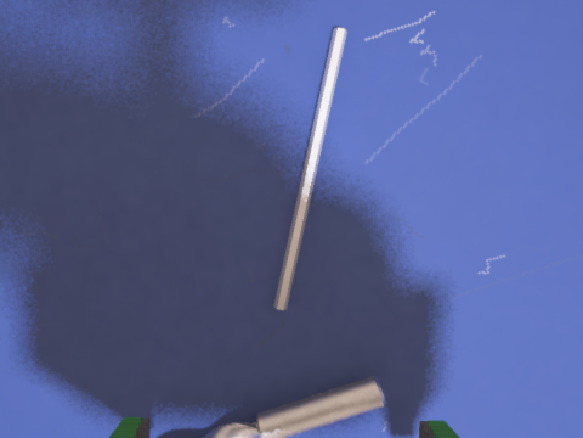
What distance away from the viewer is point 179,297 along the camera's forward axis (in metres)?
0.148

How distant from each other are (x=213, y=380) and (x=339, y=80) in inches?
3.88

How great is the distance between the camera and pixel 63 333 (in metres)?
0.148

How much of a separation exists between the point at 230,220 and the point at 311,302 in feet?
0.115

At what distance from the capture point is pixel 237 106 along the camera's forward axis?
0.143m

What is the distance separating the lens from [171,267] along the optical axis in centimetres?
14.7

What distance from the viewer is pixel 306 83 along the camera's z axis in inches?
5.62

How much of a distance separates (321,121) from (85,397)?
0.367 ft

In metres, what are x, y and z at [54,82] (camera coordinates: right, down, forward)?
(-0.070, -0.040, 0.140)

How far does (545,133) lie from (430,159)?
0.034 m

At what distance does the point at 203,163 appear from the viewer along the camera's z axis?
0.144 m

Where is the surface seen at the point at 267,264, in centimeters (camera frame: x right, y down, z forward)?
(-0.7, 1.4, 14.8)

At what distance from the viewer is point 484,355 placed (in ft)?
0.501

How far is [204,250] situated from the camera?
147 mm

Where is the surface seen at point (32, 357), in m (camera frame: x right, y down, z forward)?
(-0.081, 0.043, 0.148)

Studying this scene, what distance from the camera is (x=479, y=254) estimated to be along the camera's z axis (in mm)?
150

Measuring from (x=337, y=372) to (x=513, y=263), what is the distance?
63 mm
